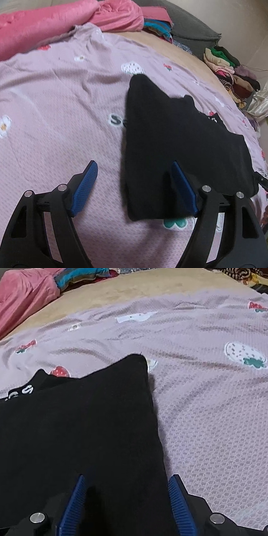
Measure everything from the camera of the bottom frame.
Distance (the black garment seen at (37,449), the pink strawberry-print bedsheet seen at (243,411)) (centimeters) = 20
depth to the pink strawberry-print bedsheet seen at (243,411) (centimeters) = 18
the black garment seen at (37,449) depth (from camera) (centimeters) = 17
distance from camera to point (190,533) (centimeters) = 7
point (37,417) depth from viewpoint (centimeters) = 21
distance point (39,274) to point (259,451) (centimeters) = 159
